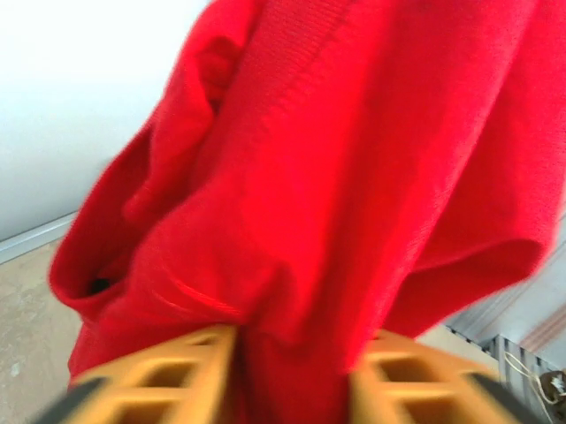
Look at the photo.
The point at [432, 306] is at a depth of 102 mm.
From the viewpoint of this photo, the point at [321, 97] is 66 mm away.
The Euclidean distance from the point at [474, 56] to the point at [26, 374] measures 498 mm.
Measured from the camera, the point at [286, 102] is 67 mm away.
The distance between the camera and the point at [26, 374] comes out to 381 mm.
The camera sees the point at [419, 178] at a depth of 63 mm.
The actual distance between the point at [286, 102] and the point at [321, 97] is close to 7 mm.
